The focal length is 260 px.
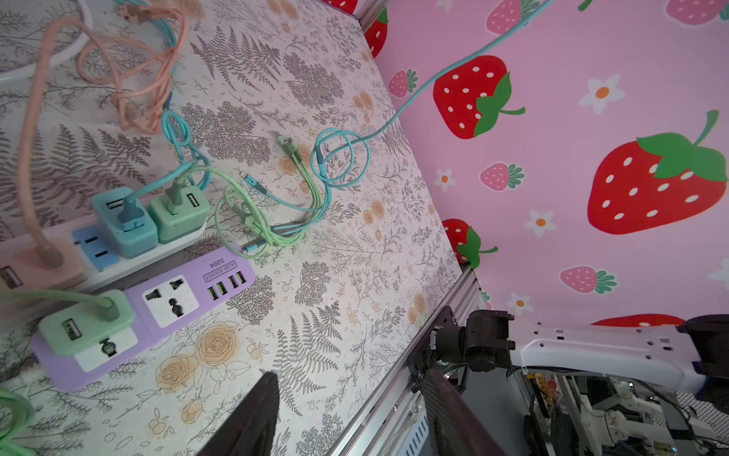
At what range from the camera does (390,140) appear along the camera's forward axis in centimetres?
63.4

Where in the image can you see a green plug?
[84,321]

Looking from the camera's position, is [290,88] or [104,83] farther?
[290,88]

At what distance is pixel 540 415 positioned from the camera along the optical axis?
2.505 feet

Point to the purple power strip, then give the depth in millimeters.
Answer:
[244, 263], 285 millimeters

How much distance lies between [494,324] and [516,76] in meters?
0.508

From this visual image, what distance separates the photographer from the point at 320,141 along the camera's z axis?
44.7 centimetres

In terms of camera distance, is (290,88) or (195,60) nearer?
(195,60)

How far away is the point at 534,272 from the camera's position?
656 mm

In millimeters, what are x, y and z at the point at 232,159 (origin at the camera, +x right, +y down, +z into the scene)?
(-162, -100, 340)

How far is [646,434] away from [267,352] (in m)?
1.452

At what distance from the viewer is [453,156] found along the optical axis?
0.699 meters

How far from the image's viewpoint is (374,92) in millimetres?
646

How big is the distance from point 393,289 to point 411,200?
23.2 centimetres

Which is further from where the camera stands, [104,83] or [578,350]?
[578,350]

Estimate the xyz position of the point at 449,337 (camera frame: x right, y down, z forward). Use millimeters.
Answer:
(181, 174, 482)

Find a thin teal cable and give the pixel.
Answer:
(453, 66)

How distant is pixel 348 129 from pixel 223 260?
0.373m

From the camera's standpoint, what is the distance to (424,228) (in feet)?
2.074

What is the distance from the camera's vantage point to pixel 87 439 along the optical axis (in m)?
0.198
